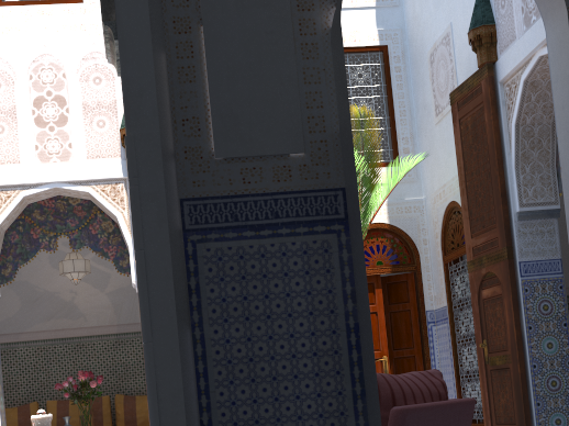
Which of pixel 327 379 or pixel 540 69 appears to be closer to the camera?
pixel 327 379

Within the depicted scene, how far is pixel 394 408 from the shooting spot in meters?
3.25

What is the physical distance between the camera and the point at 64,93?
7.46 metres

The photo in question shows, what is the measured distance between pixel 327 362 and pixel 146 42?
982mm

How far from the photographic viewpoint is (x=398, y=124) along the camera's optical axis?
7.79m

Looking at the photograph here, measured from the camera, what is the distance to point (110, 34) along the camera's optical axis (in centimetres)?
255

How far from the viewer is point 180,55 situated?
2801 mm

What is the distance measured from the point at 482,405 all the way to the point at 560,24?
381 cm

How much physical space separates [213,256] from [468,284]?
14.5 feet

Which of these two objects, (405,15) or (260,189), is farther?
(405,15)

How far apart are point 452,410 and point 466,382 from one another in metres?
3.53

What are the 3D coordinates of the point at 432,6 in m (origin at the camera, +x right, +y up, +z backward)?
(1.07, 1.48, -7.30)

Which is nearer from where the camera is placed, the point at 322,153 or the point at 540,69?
the point at 322,153

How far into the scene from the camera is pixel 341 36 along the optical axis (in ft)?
8.98

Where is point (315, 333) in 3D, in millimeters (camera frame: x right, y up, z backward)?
(88, -338, -2692)

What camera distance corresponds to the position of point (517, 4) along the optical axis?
5.76m

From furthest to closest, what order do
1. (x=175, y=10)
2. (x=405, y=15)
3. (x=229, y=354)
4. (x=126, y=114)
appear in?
(x=405, y=15) → (x=175, y=10) → (x=229, y=354) → (x=126, y=114)

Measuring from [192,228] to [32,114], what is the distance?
198 inches

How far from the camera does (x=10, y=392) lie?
915 centimetres

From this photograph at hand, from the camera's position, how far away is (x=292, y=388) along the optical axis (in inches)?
104

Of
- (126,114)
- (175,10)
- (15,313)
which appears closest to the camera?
(126,114)

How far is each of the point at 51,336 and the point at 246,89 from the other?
23.1 ft

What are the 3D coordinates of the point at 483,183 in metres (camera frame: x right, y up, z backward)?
(1.25, 0.17, -6.14)
